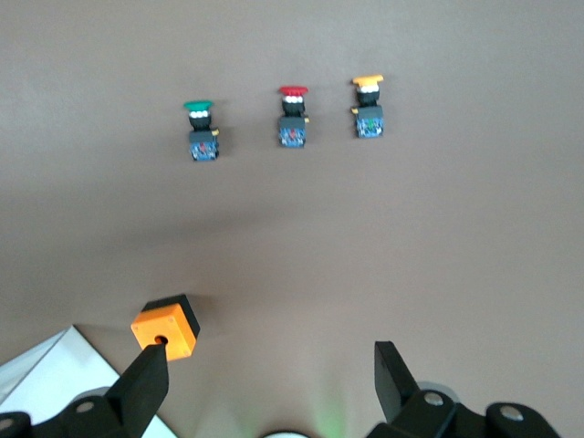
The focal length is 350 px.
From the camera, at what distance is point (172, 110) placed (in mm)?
487

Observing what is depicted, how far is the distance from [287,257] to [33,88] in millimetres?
429

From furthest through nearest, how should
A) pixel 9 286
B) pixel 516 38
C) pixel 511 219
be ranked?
pixel 9 286
pixel 511 219
pixel 516 38

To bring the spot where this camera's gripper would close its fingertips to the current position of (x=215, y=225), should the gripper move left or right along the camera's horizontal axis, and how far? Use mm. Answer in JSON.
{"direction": "left", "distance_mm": 110}

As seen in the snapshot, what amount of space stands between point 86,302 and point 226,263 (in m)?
0.26

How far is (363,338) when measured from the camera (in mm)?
618

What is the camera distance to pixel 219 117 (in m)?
0.49

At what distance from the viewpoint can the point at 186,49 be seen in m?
0.46

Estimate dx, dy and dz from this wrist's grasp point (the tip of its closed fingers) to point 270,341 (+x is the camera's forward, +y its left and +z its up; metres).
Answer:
(0.457, 0.031, -0.154)

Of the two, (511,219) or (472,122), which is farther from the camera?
(511,219)

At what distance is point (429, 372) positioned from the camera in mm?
645

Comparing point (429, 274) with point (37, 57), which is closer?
point (37, 57)

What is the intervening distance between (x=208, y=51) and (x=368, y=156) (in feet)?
0.85

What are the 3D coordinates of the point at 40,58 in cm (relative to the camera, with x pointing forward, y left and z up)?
(46.3, 33.5, 21.4)

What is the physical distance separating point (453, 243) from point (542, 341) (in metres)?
0.27

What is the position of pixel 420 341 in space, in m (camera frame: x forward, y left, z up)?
(0.621, -0.223, -0.214)

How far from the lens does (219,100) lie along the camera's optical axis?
481 mm

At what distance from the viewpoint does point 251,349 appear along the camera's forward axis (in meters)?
0.63

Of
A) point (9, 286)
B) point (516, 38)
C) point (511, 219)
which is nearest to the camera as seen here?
point (516, 38)

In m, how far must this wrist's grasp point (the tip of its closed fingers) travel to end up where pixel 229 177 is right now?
0.39

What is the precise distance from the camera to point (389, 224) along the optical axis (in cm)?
54.3

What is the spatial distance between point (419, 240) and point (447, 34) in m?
0.29

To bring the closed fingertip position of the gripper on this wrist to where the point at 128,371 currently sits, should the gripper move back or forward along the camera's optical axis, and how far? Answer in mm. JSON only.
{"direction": "back", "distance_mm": 34}

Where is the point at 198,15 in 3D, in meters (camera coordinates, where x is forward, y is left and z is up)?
(0.445, 0.121, 0.260)

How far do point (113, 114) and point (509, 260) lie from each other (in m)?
0.64

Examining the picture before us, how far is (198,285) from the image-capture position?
0.58m
